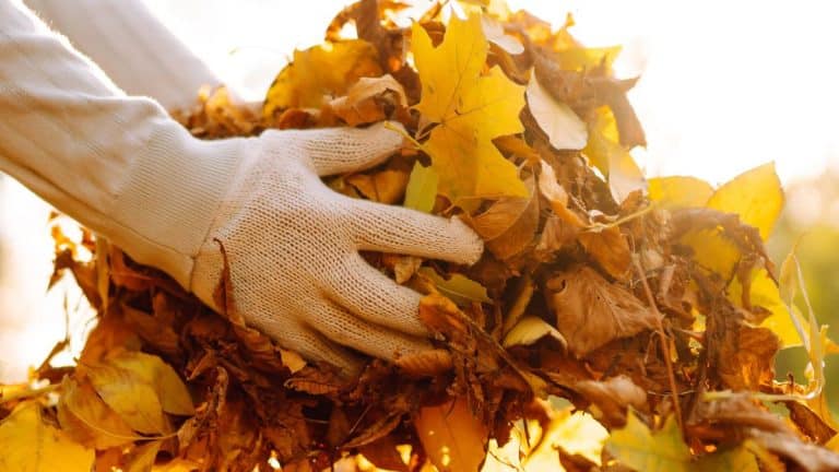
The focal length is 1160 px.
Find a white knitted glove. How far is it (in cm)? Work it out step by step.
Location: (322, 248)
Edges: (235, 178), (427, 344)
Span in the image = √((427 - 235)² + (344 - 178)²) = 254 px
True span ≈ 15.3 cm
Depth = focal length × true span / span in the image = 1160 × 15.3 / 254 = 69.9 cm
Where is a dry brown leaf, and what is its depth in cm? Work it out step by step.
Location: (594, 309)
Edges: (547, 293), (653, 328)
Span in the image = √((653 - 547)² + (328 - 293)²) = 112 px
True span ≈ 6.2 cm
Depth = focal length × true span / span in the image = 1160 × 6.2 / 112 = 64.2 cm
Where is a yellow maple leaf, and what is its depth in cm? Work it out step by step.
Location: (468, 113)
Edges: (452, 16), (485, 196)
Span in the image = √((485 - 452)² + (196 - 16)²) = 183 px
True span ≈ 10.3 cm
Depth = focal length × true span / span in the image = 1160 × 10.3 / 183 = 65.3 cm
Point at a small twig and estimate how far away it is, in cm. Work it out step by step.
Location: (663, 343)
Edges: (637, 258), (683, 433)
Span in the image = √((683 - 637)² + (433 - 258)²) = 181 px
True span ≈ 9.4 cm
Depth = focal length × true span / span in the image = 1160 × 9.4 / 181 = 60.2 cm
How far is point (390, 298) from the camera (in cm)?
67.4
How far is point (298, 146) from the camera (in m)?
0.722
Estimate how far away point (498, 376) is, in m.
0.637
